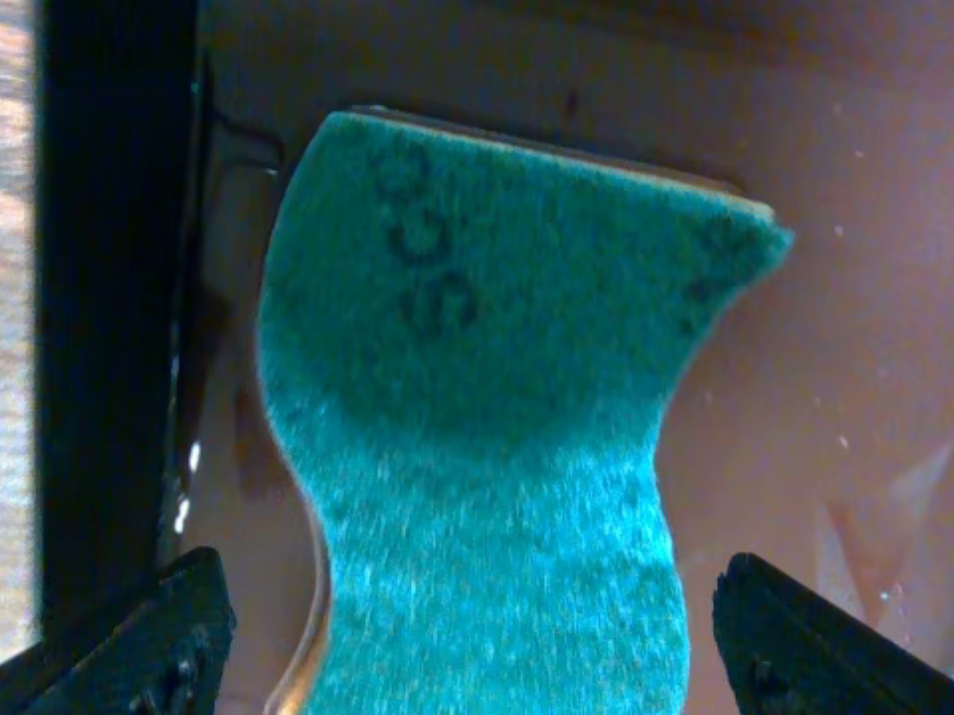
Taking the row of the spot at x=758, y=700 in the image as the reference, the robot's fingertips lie above it.
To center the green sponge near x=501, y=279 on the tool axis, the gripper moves 0.5 centimetres to the right and 4.3 centimetres up.
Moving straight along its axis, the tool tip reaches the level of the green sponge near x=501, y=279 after 1.3 centimetres.
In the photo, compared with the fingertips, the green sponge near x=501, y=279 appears higher.
